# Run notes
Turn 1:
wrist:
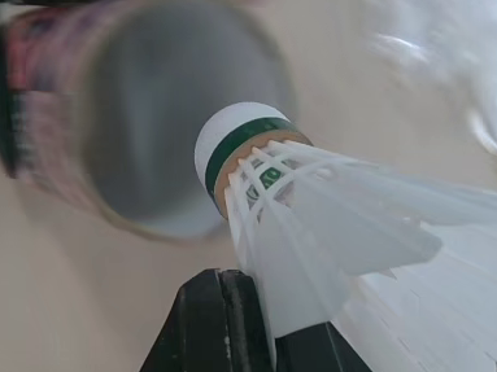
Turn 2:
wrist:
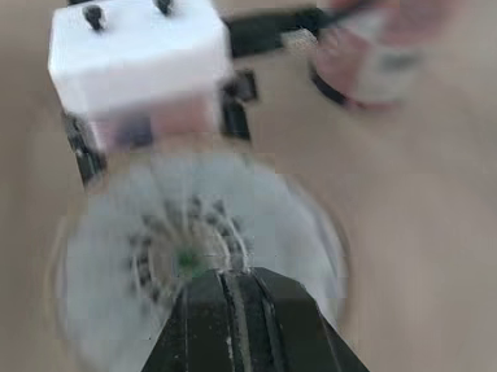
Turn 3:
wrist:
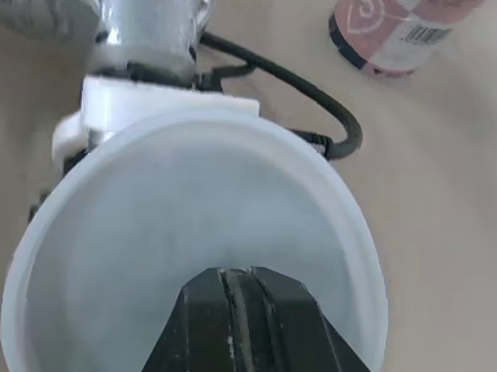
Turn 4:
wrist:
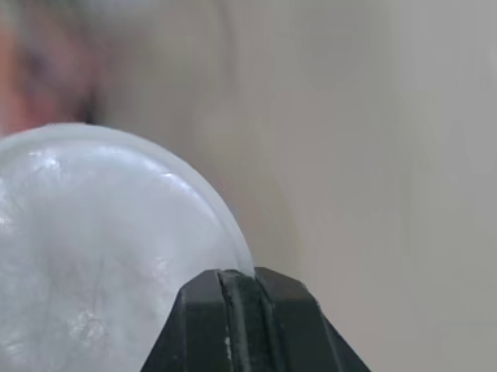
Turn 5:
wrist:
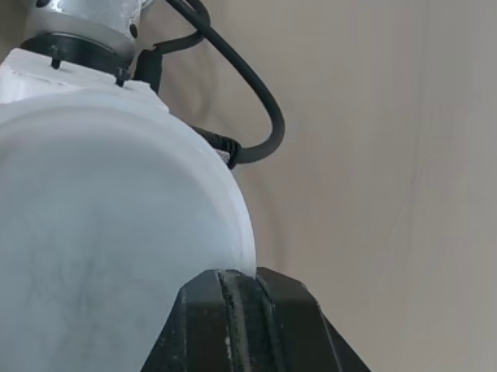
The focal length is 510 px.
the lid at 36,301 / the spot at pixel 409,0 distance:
34.5 centimeters
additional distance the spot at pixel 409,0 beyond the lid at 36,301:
27.1 centimeters
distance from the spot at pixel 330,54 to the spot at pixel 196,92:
9.8 centimeters
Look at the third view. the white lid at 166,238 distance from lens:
10.0 centimeters
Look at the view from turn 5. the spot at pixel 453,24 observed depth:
38.8 centimeters
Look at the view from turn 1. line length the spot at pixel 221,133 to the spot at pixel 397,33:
46.4 centimeters
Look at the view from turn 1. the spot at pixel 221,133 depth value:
11.7 centimeters
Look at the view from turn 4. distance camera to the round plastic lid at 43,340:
10.9 centimeters
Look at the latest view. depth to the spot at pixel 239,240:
9.9 centimeters
